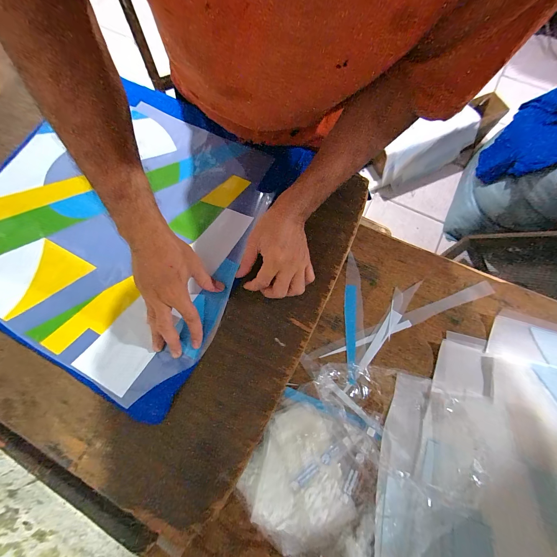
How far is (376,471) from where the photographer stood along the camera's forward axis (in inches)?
13.76

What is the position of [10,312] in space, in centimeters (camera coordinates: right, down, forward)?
(-43.0, 5.5, 40.3)

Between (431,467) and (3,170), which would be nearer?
(431,467)

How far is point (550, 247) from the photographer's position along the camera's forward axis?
2.951 feet

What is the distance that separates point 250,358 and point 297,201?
238 mm

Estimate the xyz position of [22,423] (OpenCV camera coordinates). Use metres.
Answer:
(-0.373, 0.212, 0.366)

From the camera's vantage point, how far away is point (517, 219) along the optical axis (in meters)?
0.992

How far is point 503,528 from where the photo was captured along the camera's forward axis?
320 millimetres

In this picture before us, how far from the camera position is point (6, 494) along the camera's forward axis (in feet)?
1.107

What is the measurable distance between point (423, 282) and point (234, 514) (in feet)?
1.487

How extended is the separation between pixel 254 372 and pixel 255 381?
0.013 m

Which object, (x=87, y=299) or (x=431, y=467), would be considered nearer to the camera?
(x=431, y=467)

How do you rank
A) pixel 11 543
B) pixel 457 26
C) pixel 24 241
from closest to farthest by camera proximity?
pixel 11 543
pixel 24 241
pixel 457 26

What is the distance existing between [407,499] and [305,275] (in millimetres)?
330

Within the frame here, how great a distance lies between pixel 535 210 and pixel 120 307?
137.5 cm

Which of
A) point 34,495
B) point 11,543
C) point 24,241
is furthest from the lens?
point 24,241

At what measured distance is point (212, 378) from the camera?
369 millimetres

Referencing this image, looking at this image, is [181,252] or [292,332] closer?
[181,252]

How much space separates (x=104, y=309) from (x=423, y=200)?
5.358ft

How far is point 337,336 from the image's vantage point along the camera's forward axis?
41.3cm

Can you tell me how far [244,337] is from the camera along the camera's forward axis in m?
0.382

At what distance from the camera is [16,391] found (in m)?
0.382

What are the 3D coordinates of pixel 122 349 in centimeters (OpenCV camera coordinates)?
(-23.9, 10.9, 38.6)
